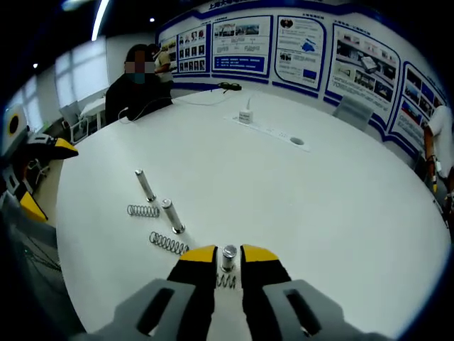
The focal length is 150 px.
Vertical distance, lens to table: 17.6 centimetres
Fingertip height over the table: 4.6 centimetres
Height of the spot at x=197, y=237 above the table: 0.0 centimetres
